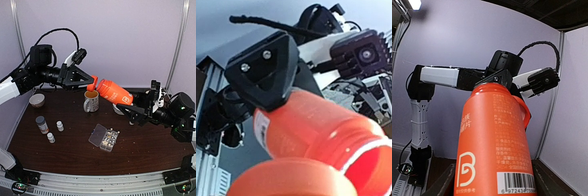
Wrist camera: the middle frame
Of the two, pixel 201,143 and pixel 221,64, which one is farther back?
pixel 221,64

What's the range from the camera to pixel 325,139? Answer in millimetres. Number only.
125

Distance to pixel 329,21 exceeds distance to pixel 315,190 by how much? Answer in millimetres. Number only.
235

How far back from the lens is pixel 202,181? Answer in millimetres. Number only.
550

